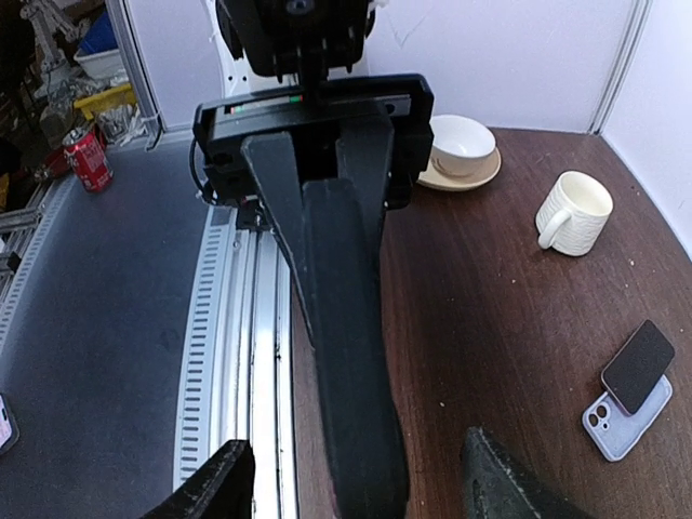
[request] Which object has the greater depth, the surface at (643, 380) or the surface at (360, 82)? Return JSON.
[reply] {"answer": "surface at (643, 380)"}
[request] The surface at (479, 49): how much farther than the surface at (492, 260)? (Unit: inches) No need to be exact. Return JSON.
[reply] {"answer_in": 5}
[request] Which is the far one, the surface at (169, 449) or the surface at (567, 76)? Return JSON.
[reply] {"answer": "surface at (567, 76)"}
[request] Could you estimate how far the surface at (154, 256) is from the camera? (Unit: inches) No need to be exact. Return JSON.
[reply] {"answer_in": 19}
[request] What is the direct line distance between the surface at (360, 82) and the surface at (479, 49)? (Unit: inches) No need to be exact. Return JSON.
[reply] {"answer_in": 25}
